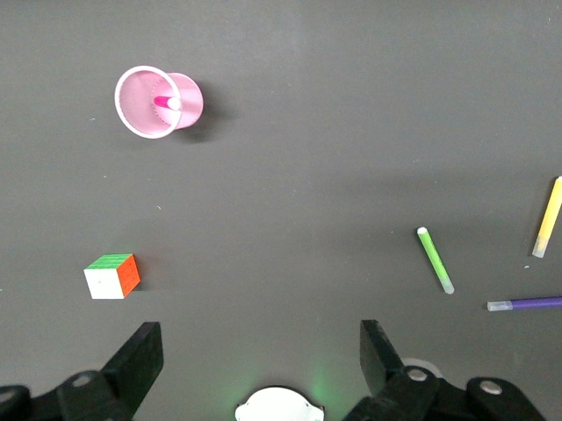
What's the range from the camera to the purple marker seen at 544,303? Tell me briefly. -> About 56.3 cm.
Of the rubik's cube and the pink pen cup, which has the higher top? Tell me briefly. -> It's the pink pen cup.
